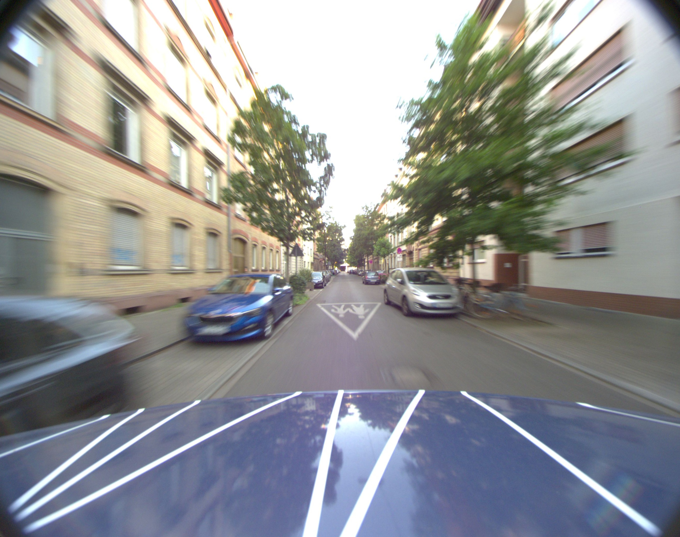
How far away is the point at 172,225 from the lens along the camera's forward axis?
9.35 meters

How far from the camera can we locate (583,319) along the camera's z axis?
6.98 metres

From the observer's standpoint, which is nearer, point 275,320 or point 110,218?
point 275,320

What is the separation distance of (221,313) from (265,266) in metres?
15.4

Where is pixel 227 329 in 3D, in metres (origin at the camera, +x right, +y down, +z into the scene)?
(-2.16, 1.10, 4.53)

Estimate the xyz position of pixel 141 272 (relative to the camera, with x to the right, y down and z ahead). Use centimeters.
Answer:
(-650, 5, 778)

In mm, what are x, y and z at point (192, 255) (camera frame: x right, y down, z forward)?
(-6479, -684, 10407)

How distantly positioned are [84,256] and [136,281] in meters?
1.72

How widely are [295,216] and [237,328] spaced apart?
8.49m

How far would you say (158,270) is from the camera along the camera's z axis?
8471 mm

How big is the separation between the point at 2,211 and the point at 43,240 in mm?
816

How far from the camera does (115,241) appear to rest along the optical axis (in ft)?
23.2

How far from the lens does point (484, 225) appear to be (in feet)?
21.7

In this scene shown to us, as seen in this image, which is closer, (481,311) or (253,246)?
(481,311)

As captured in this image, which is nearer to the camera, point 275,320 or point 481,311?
point 275,320

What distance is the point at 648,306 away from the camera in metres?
6.52

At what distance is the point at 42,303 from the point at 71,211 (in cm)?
222

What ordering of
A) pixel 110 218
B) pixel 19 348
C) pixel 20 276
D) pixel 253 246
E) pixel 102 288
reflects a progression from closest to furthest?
pixel 19 348
pixel 20 276
pixel 102 288
pixel 110 218
pixel 253 246

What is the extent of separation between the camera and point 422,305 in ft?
23.3

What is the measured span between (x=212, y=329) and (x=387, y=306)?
23.6 ft

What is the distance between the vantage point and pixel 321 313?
9.28 meters

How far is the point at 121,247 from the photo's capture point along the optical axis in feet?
23.9

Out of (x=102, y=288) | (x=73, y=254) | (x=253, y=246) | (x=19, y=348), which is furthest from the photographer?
(x=253, y=246)
